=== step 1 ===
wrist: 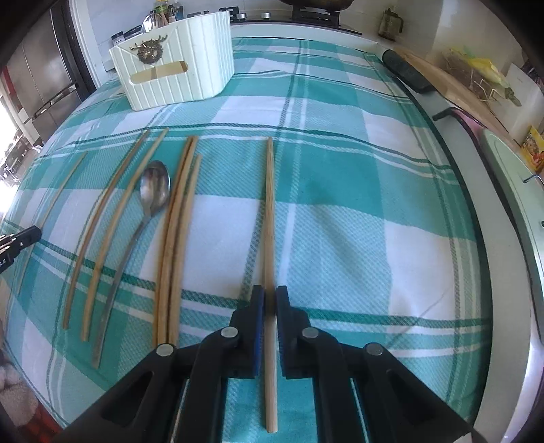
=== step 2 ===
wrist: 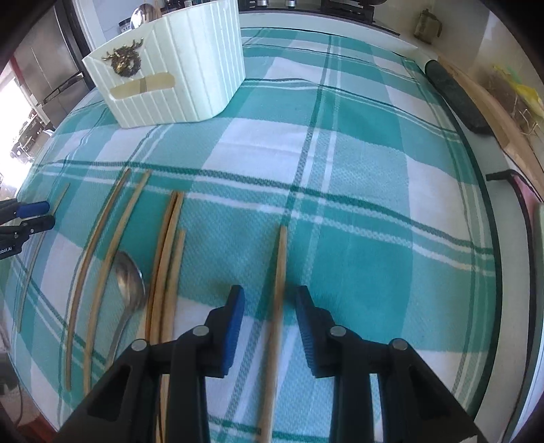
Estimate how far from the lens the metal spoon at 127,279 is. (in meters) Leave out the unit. 0.110
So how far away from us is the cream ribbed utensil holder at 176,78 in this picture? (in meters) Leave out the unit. 0.137
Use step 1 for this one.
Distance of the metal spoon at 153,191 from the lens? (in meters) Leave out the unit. 0.146
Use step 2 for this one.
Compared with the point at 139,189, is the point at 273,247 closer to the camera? yes
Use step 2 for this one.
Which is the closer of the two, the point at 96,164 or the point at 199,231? point at 199,231
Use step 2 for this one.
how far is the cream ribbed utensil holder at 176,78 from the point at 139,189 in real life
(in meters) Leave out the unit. 0.109
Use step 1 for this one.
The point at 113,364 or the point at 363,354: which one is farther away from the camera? point at 113,364
